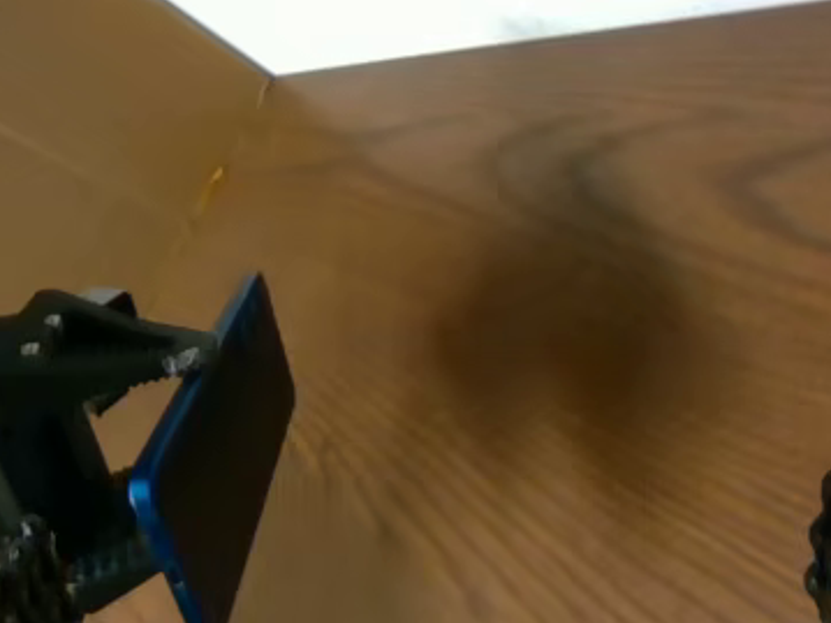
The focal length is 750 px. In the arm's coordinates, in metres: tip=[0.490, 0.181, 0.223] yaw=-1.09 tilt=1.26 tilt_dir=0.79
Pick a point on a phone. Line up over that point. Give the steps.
Phone: at (209, 455)
Going straight down, the gripper lands: below the image
Error right in the image ≈ -0.153 m
Error up in the image ≈ 0.097 m
Image right, in the arm's axes = (cos(yaw), sin(yaw)) = (cos(-1.09), sin(-1.09)) = (0.462, -0.887)
Image up, in the arm's axes = (-sin(yaw), cos(yaw)) = (0.887, 0.462)
Move = error right × image right + error up × image up = -0.153 × (0.462, -0.887) + 0.097 × (0.887, 0.462) = (0.015, 0.181) m
New position = tip + move = (0.490, 0.181) + (0.015, 0.181) = (0.505, 0.362) m
Distance to move = √(0.015² + 0.181²) = 0.182 m
Lined up before the move (within 0.02 m)? 0.182 ≥ 0.02, so no
